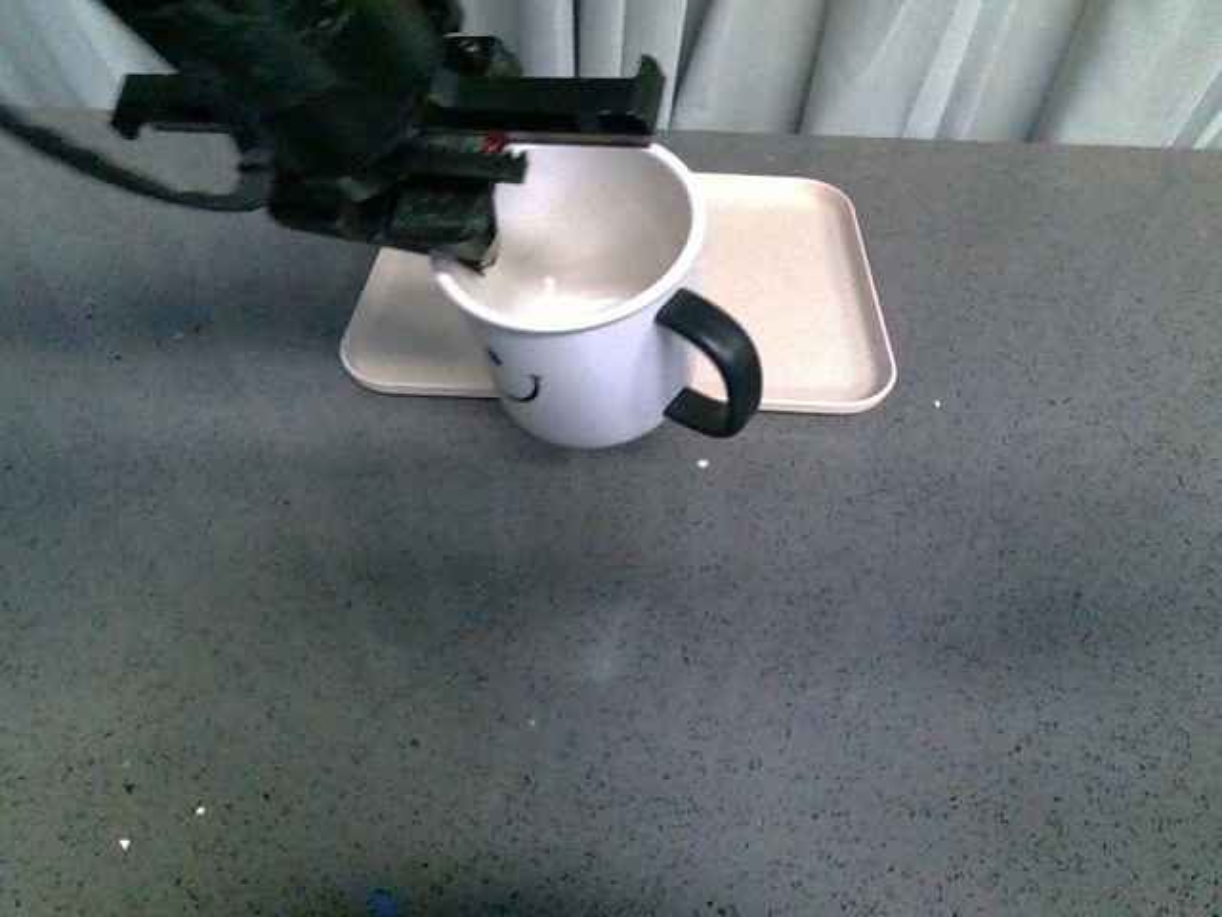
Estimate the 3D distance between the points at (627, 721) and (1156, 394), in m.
0.363
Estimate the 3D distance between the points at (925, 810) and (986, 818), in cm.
2.3
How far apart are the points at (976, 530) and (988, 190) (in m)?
0.328
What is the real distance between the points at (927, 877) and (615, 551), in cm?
17.5
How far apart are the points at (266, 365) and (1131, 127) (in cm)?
66.7
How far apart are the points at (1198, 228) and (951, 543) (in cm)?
37.2
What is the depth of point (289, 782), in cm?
28.7
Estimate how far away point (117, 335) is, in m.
0.445
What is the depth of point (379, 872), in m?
0.267
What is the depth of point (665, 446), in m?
0.395
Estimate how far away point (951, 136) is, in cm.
60.7
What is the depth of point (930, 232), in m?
0.525
